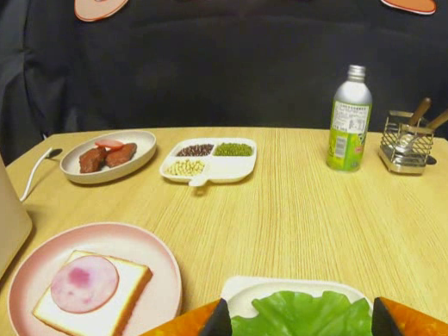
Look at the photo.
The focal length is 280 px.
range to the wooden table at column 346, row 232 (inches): 11.7
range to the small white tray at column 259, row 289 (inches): 9.0
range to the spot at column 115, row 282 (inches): 8.8
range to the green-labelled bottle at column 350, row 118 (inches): 15.5
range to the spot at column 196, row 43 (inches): 27.0
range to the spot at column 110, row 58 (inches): 30.6
